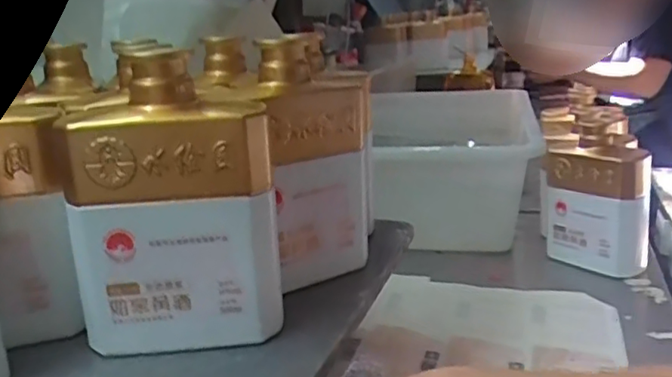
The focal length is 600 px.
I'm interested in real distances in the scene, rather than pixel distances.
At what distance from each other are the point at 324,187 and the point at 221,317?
0.366 feet

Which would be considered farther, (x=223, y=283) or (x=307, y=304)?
(x=307, y=304)

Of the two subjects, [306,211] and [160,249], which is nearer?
[160,249]

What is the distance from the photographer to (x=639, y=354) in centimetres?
54.2

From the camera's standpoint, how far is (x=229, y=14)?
2.738 ft

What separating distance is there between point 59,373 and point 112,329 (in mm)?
34

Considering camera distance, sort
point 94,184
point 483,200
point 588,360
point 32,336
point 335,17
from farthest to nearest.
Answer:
point 335,17
point 483,200
point 588,360
point 32,336
point 94,184

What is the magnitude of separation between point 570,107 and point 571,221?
19.7cm

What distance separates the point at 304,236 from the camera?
0.403 meters

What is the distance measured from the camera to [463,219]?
767mm

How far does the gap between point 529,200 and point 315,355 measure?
0.713 m

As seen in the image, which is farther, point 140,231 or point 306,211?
point 306,211

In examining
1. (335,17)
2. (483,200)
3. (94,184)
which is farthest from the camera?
(335,17)

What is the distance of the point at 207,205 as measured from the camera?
0.314 meters

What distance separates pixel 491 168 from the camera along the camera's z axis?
0.695m

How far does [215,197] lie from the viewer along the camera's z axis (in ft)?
1.028

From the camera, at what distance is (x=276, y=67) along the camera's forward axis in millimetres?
377

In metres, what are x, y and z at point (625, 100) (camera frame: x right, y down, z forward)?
(0.872, -0.265, 1.794)

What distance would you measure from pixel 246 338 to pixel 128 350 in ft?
0.221

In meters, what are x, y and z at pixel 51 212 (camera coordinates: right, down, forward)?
(-0.160, 0.013, 0.336)

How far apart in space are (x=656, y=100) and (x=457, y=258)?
125.5 centimetres

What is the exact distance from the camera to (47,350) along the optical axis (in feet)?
1.147

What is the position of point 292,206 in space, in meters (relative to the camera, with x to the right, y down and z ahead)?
(-0.029, 0.012, 0.392)
